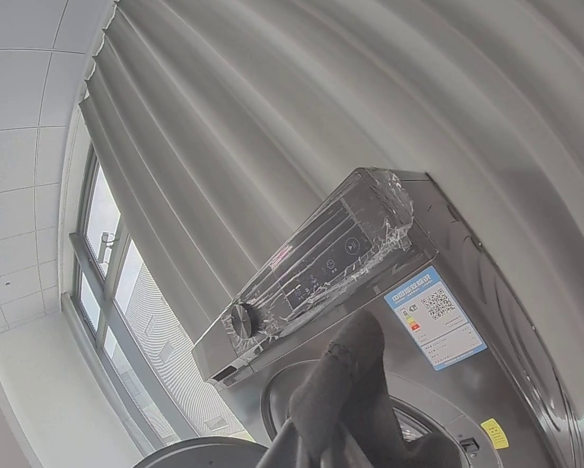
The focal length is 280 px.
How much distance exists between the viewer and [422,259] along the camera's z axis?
261mm

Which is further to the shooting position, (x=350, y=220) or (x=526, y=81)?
(x=526, y=81)

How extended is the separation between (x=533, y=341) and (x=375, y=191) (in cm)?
44.4

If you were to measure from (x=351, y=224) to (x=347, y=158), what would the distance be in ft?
1.701

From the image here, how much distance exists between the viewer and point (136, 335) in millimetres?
2390

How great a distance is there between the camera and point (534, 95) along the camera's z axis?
48.5 centimetres

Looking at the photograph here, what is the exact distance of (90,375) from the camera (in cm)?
293.1

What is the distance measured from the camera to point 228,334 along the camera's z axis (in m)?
0.482

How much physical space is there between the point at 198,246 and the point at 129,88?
1.012 meters

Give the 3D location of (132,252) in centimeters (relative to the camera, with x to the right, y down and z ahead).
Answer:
(-132.0, 12.2, 212.1)

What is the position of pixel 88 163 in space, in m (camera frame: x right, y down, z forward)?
(-1.869, -0.691, 2.228)

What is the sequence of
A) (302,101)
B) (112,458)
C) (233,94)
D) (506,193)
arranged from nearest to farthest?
(506,193), (302,101), (233,94), (112,458)

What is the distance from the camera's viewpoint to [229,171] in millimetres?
1025

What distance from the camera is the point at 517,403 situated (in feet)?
0.689

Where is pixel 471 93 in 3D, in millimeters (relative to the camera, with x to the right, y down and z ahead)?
(392, -329, 515)

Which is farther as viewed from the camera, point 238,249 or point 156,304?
point 156,304

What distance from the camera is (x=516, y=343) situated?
0.274m

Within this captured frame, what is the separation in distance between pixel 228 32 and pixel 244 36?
8.5 cm

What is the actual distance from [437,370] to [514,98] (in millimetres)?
647

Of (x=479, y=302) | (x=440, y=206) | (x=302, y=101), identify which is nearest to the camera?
(x=479, y=302)

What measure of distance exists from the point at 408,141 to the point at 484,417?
58.6cm

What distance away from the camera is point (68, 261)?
2912mm
